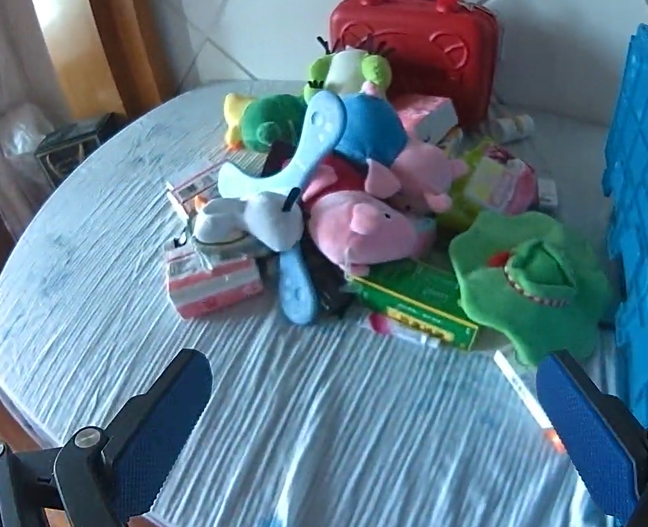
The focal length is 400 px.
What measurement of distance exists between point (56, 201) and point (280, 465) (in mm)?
680

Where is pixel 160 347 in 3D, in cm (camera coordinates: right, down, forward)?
(-20.0, 10.3, 44.4)

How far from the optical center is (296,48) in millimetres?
840

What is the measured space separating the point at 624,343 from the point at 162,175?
75.6cm

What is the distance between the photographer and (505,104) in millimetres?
726

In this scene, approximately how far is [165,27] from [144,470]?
1.190m

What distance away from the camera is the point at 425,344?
40.7 cm

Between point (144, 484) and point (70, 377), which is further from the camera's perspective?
point (70, 377)

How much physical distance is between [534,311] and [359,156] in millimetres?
259

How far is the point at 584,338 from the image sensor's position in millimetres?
351

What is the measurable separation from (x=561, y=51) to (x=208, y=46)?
873mm

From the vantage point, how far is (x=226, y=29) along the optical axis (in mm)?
870

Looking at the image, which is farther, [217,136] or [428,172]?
[217,136]

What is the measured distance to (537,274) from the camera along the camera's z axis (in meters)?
0.384

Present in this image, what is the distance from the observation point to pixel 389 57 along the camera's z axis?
22.98 inches

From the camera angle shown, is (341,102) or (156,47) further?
(156,47)

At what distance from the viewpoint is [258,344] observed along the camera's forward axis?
1.441ft

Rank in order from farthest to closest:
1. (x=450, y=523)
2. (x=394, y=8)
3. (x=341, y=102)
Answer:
(x=394, y=8) > (x=341, y=102) > (x=450, y=523)

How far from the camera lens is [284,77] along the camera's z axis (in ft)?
3.008

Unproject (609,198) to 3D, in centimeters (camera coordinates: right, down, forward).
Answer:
(44.9, -9.7, 50.1)

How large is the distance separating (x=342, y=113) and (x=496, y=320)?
25.8cm

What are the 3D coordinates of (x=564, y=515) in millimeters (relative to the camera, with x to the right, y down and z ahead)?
(211, 241, 261)

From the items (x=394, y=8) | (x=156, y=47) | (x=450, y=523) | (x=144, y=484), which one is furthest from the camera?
(x=156, y=47)
